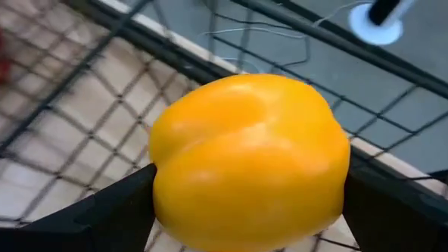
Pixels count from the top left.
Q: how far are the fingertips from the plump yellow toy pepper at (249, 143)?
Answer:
~3 centimetres
